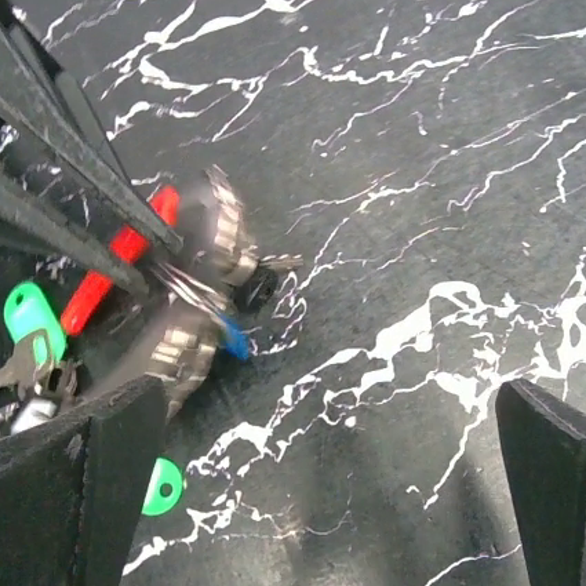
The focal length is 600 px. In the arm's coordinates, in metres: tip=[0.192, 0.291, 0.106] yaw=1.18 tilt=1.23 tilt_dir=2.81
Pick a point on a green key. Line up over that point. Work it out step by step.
Green key: pixel (28, 312)
Spot straight below the gripper: (372, 444)
Gap right in the image ≈ -0.151 m
Gap up in the image ≈ 0.060 m
Image right, in the arm's axes = (cos(yaw), sin(yaw)) = (cos(1.18), sin(1.18)) = (0.381, 0.925)
Image up, in the arm's axes = (-sin(yaw), cos(yaw)) = (-0.925, 0.381)
Move = gap right * image right + gap up * image up = -0.151 * (0.381, 0.925) + 0.060 * (-0.925, 0.381) = (-0.113, -0.117) m
Target = tip + move = (0.192, 0.291) + (-0.113, -0.117) = (0.079, 0.174) m
Length of the move = sqrt((-0.113)^2 + (-0.117)^2) = 0.163 m
Lined up before the move (within 0.02 m)? 0.163 >= 0.02, so no
